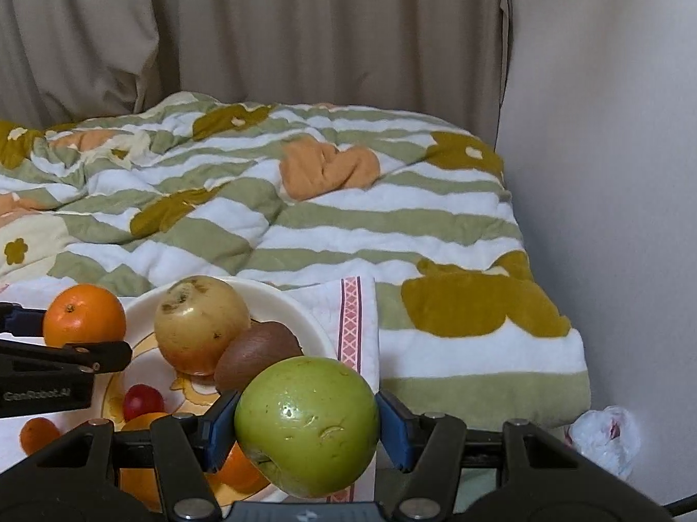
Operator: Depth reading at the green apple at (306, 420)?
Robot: 4.4 inches.
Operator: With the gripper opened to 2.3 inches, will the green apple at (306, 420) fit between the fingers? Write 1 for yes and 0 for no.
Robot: 1
